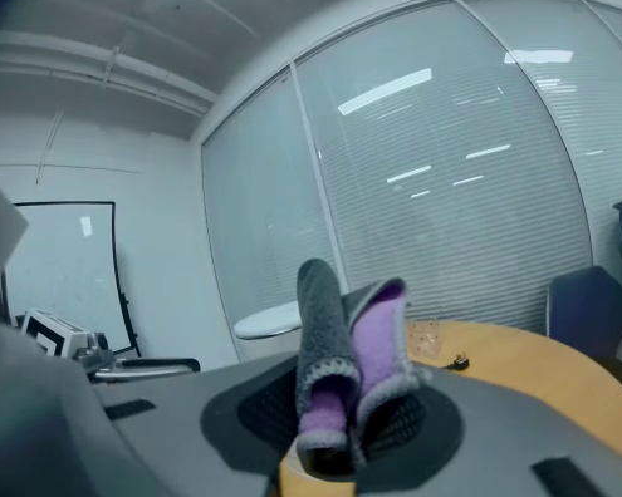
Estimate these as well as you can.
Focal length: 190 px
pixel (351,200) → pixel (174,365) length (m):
0.810
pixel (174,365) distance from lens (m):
0.198
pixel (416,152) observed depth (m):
0.652
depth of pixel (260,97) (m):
1.158
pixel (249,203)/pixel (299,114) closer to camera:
pixel (299,114)
